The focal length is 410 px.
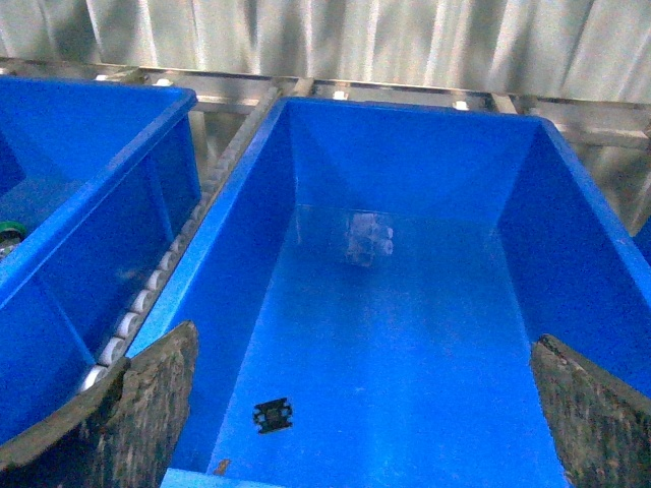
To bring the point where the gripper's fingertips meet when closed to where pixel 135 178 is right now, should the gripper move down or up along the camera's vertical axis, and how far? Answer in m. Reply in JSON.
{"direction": "up", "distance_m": 0.102}

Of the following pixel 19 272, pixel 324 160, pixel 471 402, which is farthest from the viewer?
pixel 324 160

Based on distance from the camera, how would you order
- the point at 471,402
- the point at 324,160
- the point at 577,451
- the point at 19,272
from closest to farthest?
1. the point at 577,451
2. the point at 19,272
3. the point at 471,402
4. the point at 324,160

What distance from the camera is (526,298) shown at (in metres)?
0.501

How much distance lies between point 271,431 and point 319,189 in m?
0.377

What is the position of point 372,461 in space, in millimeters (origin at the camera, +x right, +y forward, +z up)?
(43, 363, -190)

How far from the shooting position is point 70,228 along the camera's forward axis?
0.336 m

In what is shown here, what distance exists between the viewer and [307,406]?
1.304ft

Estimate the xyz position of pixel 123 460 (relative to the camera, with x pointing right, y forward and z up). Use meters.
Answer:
(-0.038, 0.076, -0.040)

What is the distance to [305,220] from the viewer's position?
0.648m

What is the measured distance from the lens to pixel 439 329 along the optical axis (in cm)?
48.0

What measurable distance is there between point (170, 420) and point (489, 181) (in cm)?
59.7

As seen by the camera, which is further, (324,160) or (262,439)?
(324,160)

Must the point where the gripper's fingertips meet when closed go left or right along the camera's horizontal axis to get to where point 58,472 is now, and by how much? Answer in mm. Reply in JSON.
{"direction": "left", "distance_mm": 48}

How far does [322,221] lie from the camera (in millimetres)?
646

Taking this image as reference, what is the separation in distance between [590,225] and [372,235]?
0.297 metres

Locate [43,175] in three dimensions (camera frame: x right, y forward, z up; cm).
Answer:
(-48.2, 68.7, 12.7)

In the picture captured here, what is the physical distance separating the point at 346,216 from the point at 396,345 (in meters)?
0.260

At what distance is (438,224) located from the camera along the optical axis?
25.45 inches

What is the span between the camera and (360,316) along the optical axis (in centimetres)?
49.2

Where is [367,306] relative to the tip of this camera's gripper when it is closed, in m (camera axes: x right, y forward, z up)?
(0.044, 0.404, -0.049)

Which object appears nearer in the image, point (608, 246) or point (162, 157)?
point (608, 246)

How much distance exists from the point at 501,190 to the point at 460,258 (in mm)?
127

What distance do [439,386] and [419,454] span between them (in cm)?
7.7

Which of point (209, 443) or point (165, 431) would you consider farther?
point (209, 443)

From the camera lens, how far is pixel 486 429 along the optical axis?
387 millimetres

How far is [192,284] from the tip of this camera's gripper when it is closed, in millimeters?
226
